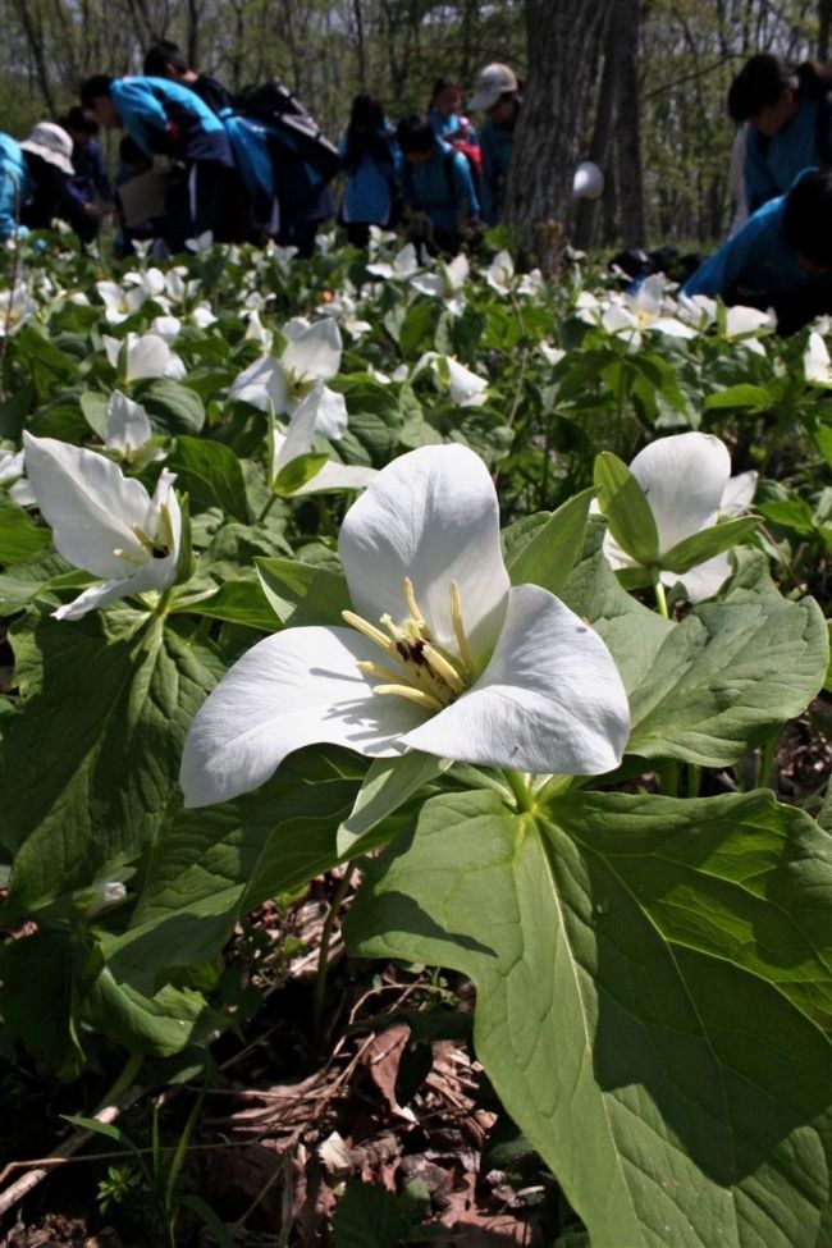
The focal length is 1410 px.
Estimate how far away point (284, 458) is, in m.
0.41
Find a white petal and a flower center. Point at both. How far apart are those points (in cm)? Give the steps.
White petal: pixel (289, 712), depth ≈ 26.7 cm
Flower center: pixel (417, 654), depth ≈ 28.2 cm
Offset across the image ≈ 2.6 cm
Depth offset = 28.2 - 26.7 = 1.5 cm
Straight-line distance = √(offset across the image² + depth offset²) = √(2.6² + 1.5²) = 3.0 cm
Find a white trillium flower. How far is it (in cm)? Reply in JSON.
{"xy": [419, 653], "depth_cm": 28.2}
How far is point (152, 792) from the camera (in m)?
0.33
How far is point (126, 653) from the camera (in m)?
0.35
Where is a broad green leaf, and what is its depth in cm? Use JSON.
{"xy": [233, 862], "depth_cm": 28.2}
